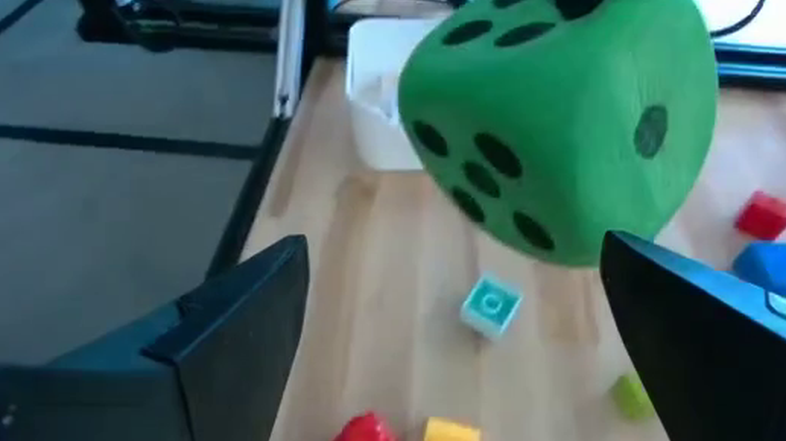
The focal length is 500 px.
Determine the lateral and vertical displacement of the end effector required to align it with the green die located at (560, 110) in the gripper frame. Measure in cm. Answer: 2.5 cm to the right and 2.7 cm up
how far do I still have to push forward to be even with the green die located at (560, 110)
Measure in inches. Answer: 1.2 in
